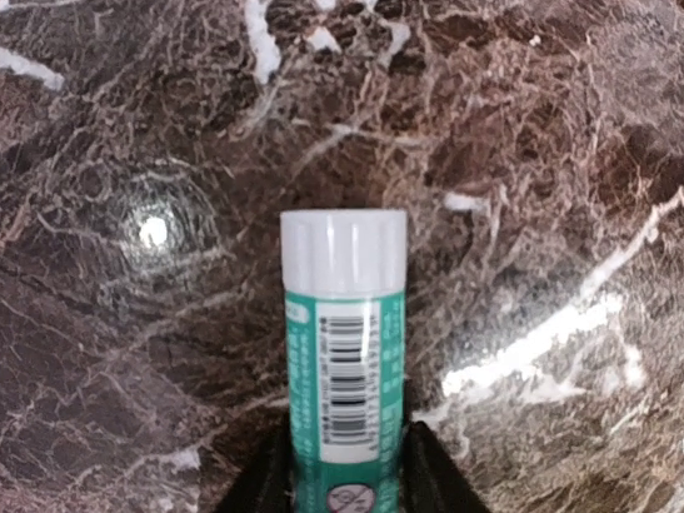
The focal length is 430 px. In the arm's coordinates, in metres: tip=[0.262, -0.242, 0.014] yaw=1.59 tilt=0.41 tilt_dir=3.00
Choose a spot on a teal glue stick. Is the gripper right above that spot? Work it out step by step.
Teal glue stick: pixel (344, 257)
Where the gripper would land: (348, 441)
Offset right in the image ≈ -0.002 m
Offset up in the image ≈ 0.047 m
Image right, in the arm's axes = (cos(yaw), sin(yaw)) = (cos(1.59), sin(1.59)) = (-0.019, 1.000)
Image up, in the arm's axes = (-sin(yaw), cos(yaw)) = (-1.000, -0.019)
Move = offset right × image right + offset up × image up = -0.002 × (-0.019, 1.000) + 0.047 × (-1.000, -0.019) = (-0.047, -0.003) m
Target = tip + move = (0.262, -0.242) + (-0.047, -0.003) = (0.215, -0.245) m
Distance to move = √((-0.047)² + (-0.003)²) = 0.047 m
Lined up (within 0.02 m)? 0.047 ≥ 0.02, so no
